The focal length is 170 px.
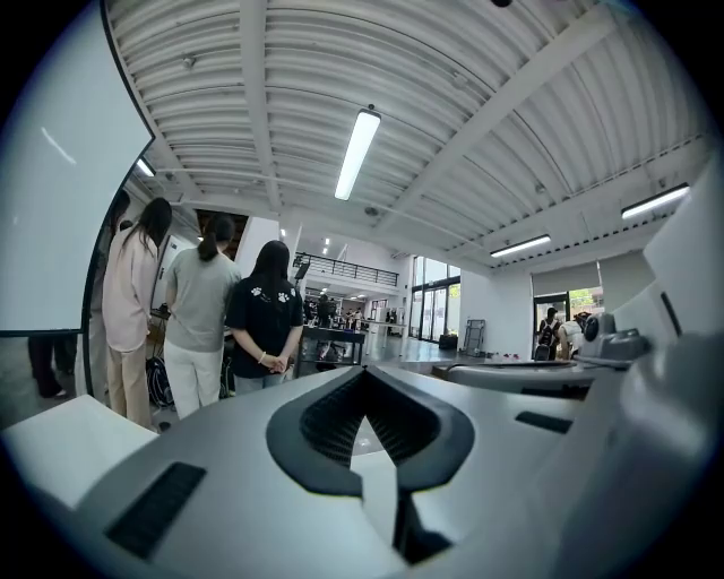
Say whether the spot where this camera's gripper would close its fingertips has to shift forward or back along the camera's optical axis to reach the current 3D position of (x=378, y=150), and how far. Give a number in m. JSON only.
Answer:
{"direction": "forward", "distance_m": 1.474}

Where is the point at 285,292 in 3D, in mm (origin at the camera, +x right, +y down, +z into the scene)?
(-447, 43, 960)

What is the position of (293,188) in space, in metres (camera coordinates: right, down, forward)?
(-1.045, -1.497, 2.331)

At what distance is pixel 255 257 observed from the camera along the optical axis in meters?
2.738

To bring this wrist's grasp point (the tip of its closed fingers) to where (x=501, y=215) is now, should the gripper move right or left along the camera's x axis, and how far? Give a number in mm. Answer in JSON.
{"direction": "right", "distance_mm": 2195}

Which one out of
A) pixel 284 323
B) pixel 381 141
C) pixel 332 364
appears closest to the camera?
pixel 284 323

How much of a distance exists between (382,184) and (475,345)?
481.5cm

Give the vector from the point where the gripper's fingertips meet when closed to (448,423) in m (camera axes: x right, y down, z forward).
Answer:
(0.030, 0.007, -0.053)

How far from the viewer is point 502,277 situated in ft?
12.835

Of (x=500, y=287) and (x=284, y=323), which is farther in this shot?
(x=500, y=287)

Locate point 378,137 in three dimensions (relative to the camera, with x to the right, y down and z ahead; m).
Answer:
(0.173, -1.507, 1.415)

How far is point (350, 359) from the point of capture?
2719 millimetres

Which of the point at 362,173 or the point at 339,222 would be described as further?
the point at 339,222

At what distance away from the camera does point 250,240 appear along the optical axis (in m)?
2.678

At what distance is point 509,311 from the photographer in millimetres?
3600

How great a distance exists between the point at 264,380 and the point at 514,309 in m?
5.215

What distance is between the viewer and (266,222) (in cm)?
290.9

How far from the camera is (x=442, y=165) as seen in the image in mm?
1477

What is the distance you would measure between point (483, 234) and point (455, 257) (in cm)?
100.7

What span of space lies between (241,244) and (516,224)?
466.7cm

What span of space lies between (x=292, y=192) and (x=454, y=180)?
235.7cm

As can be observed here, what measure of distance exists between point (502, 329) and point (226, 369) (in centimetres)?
560.0

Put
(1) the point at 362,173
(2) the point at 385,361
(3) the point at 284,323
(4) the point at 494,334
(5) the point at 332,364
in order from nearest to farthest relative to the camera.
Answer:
(3) the point at 284,323 < (1) the point at 362,173 < (5) the point at 332,364 < (2) the point at 385,361 < (4) the point at 494,334

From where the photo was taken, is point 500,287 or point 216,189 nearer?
point 216,189

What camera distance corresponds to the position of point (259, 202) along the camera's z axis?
256.1 centimetres

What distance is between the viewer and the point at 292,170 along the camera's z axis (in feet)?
6.392

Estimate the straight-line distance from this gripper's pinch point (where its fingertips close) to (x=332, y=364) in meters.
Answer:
2.730
